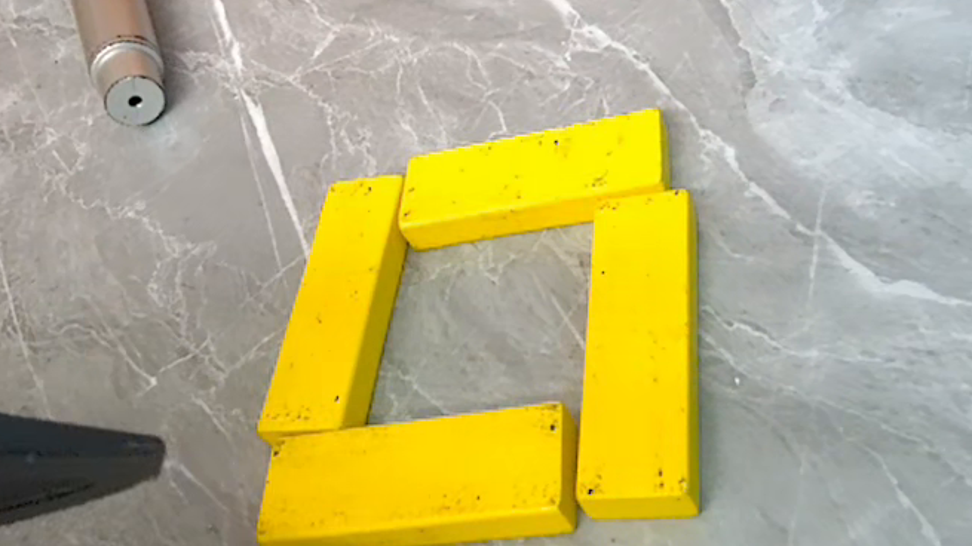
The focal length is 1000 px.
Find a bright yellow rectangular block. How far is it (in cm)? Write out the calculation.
Position in the image: (515, 186)
Opposite edges: (400, 209), (665, 156)
Size in the image = sqrt((665 - 400)**2 + (209 - 156)**2) = 270 px
Real size ~ 9.1 cm
Depth = focal length * real size / size in the image = 1000 * 9.1 / 270 = 33.7 cm
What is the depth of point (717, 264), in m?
0.301
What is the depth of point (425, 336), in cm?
32.3
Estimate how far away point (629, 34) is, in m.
0.373
